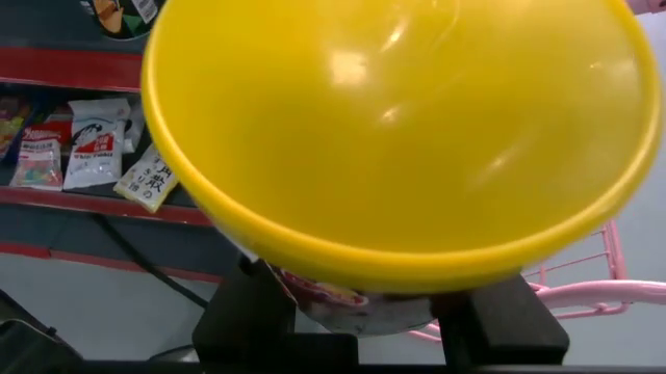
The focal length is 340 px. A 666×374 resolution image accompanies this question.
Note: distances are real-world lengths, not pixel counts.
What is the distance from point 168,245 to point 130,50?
0.918m

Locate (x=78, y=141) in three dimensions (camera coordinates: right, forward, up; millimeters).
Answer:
(-587, 796, 113)

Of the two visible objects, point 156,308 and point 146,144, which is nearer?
point 146,144

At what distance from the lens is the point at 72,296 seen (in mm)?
1171

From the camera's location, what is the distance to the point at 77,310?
115.2 cm

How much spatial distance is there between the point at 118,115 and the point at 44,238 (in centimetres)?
70.5

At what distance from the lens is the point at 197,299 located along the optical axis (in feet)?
3.713

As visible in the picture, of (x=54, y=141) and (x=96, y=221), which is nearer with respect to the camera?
(x=54, y=141)

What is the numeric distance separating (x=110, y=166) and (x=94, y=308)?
25.70 inches

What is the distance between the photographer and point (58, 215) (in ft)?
4.004

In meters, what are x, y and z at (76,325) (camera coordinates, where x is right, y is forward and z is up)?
(-0.838, 1.131, -0.450)

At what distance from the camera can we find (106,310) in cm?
114.4

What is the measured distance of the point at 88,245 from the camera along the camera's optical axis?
116.5 cm

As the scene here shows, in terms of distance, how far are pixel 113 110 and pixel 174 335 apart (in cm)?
71.4

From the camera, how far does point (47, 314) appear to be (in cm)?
115.5

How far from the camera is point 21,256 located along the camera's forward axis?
124.5 cm
